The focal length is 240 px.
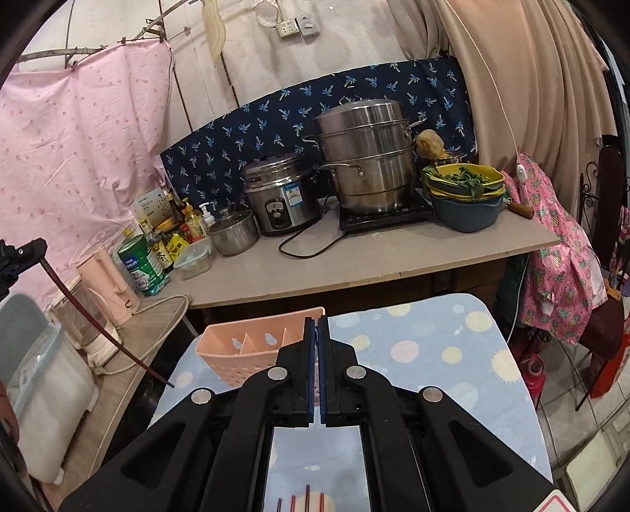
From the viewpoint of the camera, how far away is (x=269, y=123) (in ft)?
2.89

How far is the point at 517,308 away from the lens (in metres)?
0.62

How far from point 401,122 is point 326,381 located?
0.68 m

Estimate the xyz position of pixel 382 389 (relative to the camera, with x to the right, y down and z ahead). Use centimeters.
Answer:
(2.1, 3.9, 6.7)

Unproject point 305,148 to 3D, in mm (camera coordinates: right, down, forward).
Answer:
(-48, -484, 938)

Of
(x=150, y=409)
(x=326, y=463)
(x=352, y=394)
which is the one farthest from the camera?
(x=150, y=409)

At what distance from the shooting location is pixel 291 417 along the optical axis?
0.211 ft

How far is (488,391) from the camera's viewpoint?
9.96 inches

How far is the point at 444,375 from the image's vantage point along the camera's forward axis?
308mm

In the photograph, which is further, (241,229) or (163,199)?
(163,199)

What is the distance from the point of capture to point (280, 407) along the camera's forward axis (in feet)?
0.22

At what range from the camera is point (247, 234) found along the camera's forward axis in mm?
831

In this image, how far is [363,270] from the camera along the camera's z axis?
558mm

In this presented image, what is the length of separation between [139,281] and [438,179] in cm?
101.6

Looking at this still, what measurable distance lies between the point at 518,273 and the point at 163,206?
5.006ft

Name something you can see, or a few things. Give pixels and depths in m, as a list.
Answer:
- steamer pot (367, 162): 0.590 m
- blue spotted table (433, 347): 0.360 m
- rice cooker (280, 197): 0.773 m
- basket (244, 355): 0.276 m

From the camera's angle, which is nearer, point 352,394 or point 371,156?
point 352,394

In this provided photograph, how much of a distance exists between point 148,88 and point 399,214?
1269 millimetres
